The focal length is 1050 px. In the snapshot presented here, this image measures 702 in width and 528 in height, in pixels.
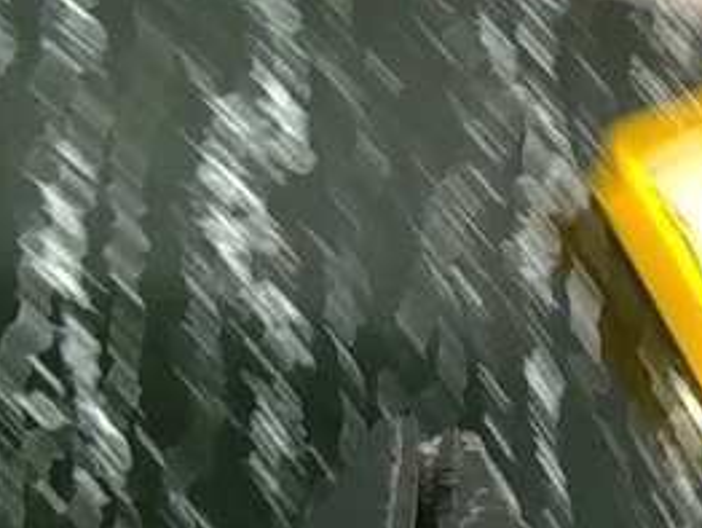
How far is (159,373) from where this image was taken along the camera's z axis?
614 mm

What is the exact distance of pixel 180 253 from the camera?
64.5 cm

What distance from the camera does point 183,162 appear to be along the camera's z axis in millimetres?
667

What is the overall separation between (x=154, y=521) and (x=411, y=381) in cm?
18.4

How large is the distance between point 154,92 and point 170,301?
0.138 meters

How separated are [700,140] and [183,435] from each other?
442mm

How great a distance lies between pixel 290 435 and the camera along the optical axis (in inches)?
24.77

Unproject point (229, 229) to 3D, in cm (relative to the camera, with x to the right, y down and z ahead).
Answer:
(-7.4, -2.1, 66.2)

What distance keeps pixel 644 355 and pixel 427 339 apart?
0.570 ft

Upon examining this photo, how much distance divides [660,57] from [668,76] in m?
0.018

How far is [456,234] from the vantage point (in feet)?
2.365

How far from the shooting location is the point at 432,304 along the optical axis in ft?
2.280

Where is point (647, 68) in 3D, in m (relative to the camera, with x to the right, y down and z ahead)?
(0.241, -0.159, 0.842)

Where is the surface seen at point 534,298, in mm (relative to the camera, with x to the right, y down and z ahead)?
(129, 25, 725)

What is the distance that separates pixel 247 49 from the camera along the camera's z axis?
0.713m

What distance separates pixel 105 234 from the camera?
0.633 meters

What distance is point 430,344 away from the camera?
0.684 m

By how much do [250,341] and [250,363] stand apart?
0.014 meters
